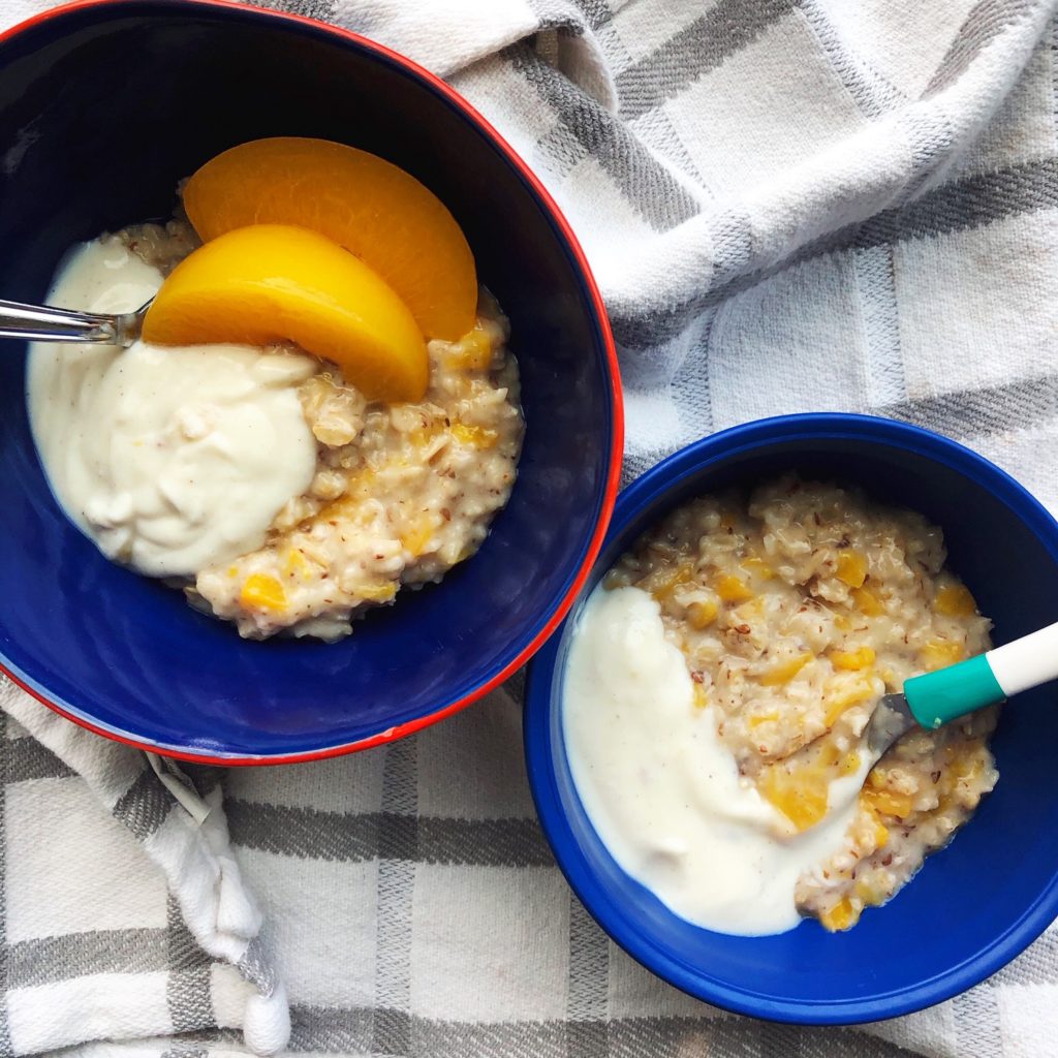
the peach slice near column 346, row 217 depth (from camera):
0.373 m
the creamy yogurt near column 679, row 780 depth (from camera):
0.391 m
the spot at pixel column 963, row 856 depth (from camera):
0.407 m
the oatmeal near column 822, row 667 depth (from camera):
0.395 m
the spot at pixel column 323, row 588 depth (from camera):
0.373 m
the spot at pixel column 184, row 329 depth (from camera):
0.369 m
